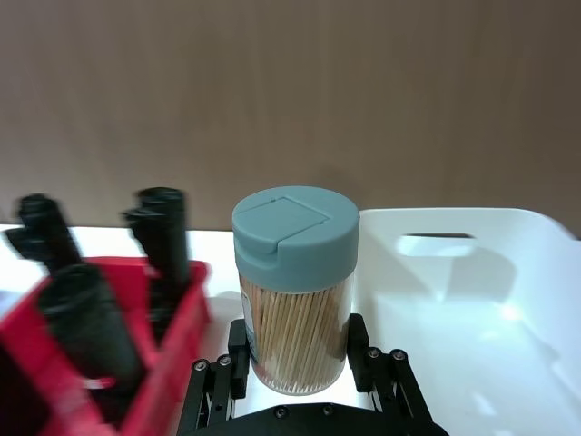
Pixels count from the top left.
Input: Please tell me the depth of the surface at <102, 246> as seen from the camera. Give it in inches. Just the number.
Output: 21.6
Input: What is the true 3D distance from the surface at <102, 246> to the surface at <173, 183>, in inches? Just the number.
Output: 6.1
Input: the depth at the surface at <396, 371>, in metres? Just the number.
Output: 0.134
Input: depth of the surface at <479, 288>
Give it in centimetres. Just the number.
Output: 38.9
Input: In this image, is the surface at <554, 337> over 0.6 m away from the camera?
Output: No
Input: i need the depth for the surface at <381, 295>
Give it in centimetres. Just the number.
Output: 41.1
